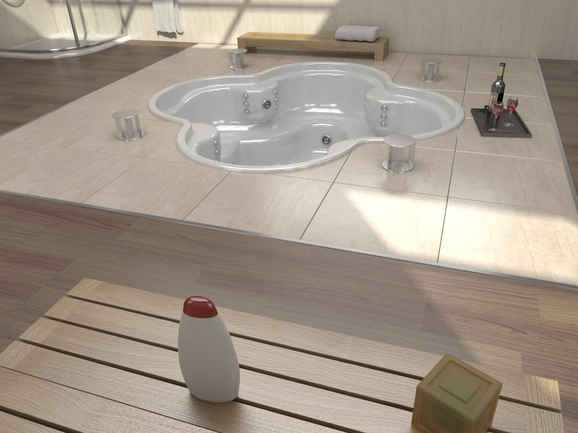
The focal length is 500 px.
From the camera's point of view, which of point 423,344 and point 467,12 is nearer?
point 423,344

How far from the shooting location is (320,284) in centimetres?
165

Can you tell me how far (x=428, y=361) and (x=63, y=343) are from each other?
2.96ft

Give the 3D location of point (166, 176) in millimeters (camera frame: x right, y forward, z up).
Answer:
(-582, 2373, 189)

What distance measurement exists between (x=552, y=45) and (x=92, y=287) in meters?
3.91

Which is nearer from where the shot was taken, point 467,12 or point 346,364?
point 346,364

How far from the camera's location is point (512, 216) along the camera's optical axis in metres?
1.97

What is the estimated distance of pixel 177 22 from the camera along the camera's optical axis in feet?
15.8

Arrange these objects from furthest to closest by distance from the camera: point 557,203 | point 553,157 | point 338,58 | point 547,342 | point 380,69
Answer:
point 338,58 > point 380,69 > point 553,157 > point 557,203 > point 547,342

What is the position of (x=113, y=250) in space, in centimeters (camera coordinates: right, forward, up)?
(-65, 186, -13)

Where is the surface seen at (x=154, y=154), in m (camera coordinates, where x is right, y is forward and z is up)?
(-0.70, 2.60, 0.32)

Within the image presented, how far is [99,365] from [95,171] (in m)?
1.46

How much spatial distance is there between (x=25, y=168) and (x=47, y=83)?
1.62 m

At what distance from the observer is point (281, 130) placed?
3899 mm

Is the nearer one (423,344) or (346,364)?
(346,364)

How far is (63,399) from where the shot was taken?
40.0 inches

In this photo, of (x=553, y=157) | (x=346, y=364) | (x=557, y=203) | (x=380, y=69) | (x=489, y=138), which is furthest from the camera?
(x=380, y=69)

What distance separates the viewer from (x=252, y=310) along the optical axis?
5.08 feet

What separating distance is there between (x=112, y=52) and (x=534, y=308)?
434cm

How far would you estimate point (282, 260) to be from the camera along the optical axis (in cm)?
177

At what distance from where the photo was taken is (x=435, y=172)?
2.32 meters

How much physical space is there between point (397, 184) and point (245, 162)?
181 cm

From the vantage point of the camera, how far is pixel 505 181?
2.23 m
